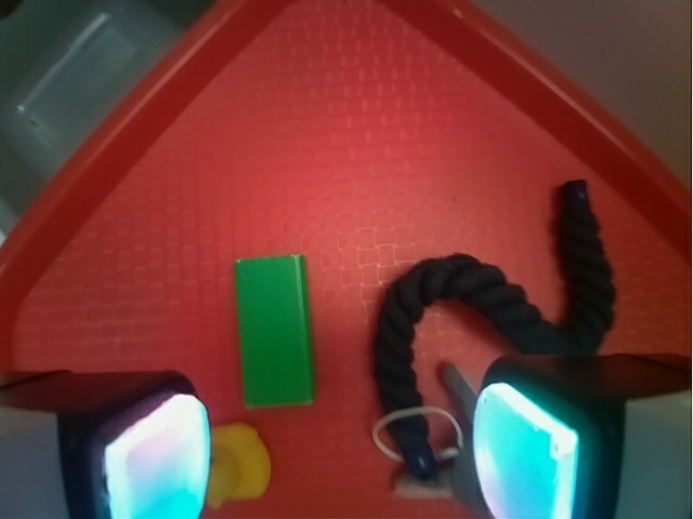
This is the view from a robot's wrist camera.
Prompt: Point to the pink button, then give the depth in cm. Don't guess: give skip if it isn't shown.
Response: skip

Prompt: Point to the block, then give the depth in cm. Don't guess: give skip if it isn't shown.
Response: x=273, y=330, 15.1 cm

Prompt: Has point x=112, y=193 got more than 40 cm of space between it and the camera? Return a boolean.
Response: False

